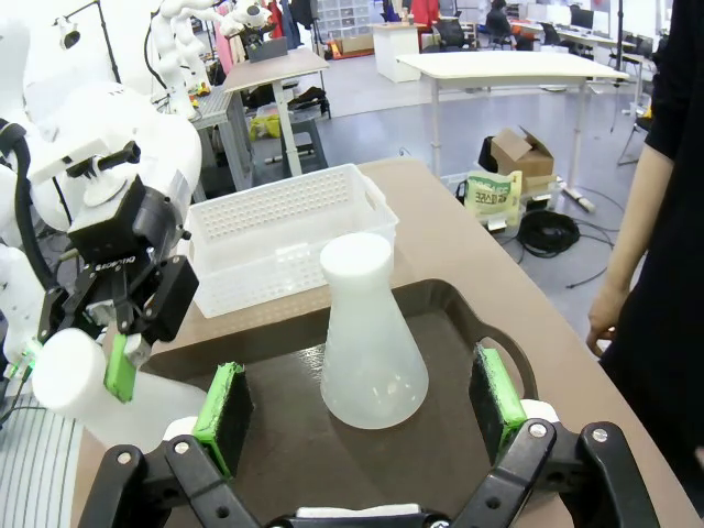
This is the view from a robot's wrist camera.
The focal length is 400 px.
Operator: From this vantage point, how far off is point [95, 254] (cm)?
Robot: 25.7 cm.
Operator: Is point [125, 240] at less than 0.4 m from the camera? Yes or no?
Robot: Yes.
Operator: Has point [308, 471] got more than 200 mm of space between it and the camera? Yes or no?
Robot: Yes.
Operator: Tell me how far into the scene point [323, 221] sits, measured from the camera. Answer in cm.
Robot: 65.8 cm.
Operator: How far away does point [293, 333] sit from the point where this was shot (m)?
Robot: 0.441 m.
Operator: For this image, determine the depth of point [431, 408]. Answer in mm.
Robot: 360 mm.
